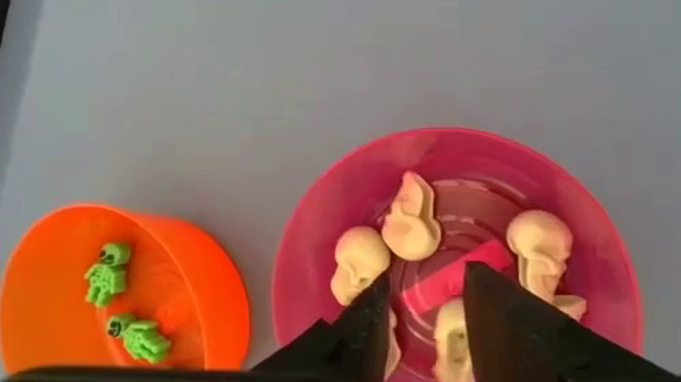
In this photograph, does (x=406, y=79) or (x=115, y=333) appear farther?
(x=115, y=333)

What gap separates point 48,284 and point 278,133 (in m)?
0.135

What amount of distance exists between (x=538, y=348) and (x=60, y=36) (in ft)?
0.936

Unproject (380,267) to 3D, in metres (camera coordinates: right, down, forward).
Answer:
(0.016, 0.030, 0.172)

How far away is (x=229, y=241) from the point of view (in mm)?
218

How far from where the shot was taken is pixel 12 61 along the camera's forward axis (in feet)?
0.881

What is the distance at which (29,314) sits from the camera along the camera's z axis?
21.9 cm

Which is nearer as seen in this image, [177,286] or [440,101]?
[440,101]

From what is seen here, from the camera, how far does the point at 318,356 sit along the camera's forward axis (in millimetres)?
61

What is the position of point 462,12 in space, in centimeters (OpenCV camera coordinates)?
(4.8, -7.1, 17.3)

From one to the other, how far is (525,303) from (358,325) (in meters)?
0.031

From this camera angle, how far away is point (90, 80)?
9.73 inches

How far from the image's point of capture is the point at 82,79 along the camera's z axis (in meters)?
0.249

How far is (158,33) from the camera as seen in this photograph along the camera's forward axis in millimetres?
229

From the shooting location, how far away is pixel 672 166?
0.147 meters

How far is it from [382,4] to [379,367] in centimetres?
15.2

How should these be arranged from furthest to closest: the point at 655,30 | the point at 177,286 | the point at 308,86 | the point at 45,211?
the point at 45,211, the point at 177,286, the point at 308,86, the point at 655,30

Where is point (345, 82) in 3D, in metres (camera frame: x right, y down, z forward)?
(0.002, -0.047, 0.193)

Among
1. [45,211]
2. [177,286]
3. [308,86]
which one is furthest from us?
[45,211]

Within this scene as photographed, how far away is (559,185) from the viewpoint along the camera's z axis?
126 mm

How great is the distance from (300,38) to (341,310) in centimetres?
15.3

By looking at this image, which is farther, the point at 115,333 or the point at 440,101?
the point at 115,333

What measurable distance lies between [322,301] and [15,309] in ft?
0.488
